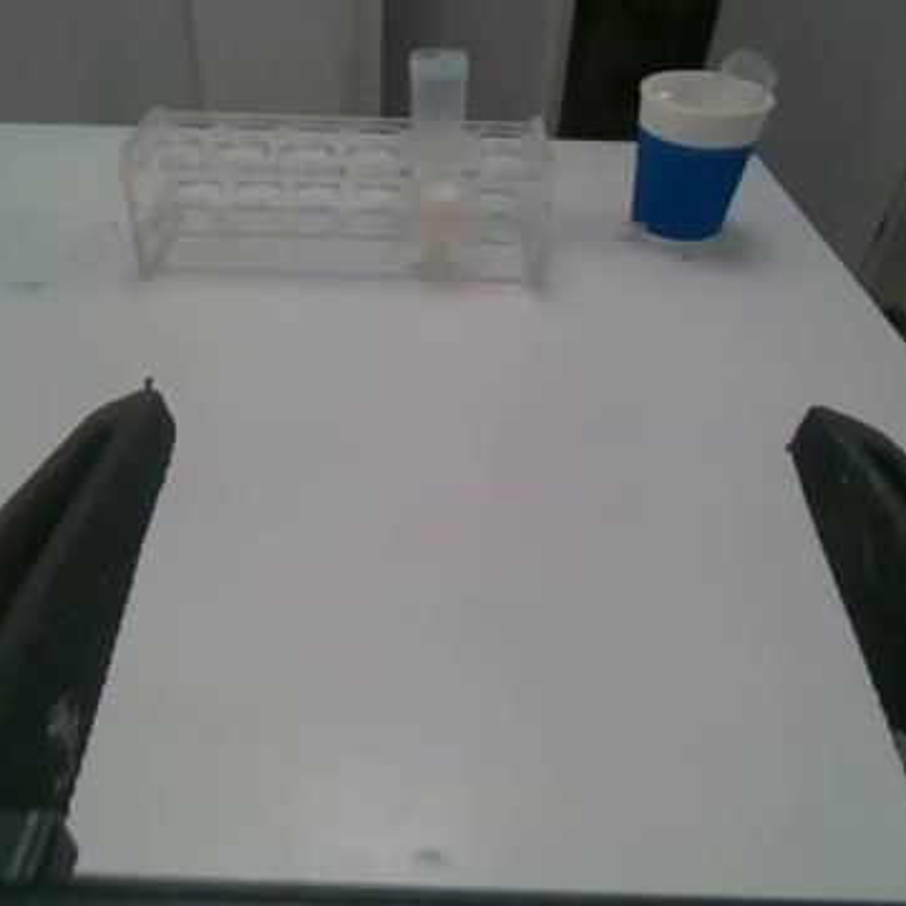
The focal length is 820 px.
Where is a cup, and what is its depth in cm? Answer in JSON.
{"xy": [703, 109], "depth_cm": 50.5}
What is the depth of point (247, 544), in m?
0.325
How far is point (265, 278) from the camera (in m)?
0.482
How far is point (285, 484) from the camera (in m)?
0.352
